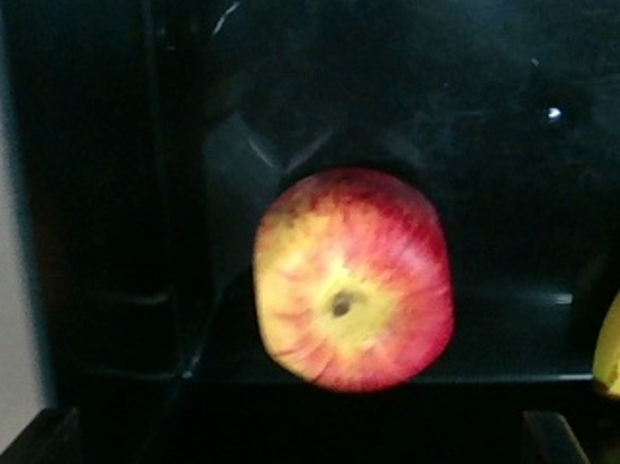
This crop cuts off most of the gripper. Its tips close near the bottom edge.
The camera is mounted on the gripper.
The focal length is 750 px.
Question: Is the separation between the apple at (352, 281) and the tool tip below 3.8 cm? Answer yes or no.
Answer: No.

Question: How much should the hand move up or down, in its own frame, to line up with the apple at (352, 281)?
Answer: Up 2.2 cm.

